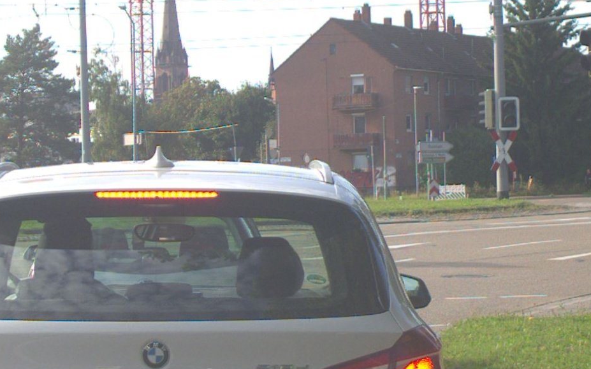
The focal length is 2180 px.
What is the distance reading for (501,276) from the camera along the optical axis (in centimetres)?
3045

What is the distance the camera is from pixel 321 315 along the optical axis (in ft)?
19.4

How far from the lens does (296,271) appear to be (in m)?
5.84

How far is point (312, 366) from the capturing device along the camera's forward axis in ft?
19.2

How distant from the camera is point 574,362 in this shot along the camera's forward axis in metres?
15.2

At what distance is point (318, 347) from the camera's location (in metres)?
5.84

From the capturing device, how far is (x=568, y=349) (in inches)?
653
